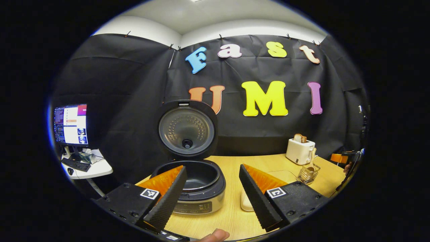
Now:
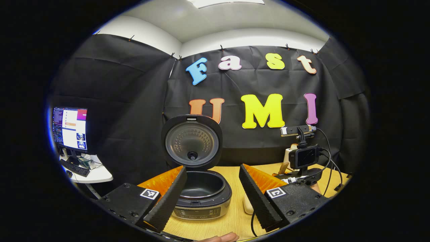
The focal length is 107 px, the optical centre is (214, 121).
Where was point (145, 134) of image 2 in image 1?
[145, 125]
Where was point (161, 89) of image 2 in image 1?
[160, 79]
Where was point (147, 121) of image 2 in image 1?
[147, 111]
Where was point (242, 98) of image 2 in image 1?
[242, 85]
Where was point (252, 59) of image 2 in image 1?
[252, 47]
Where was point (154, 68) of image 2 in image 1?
[152, 60]
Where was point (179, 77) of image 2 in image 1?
[179, 67]
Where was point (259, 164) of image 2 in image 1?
[260, 155]
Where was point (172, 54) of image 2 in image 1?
[171, 45]
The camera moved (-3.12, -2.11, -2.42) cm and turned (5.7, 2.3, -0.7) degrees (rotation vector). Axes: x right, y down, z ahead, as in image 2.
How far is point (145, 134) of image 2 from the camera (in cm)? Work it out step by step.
Match in image 1: (145, 125)
Lens distortion: too large to triangulate
Estimated depth ≈ 77.5 cm
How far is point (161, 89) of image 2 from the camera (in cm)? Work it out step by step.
Match in image 1: (160, 79)
Lens distortion: too large to triangulate
Estimated depth ≈ 93.7 cm
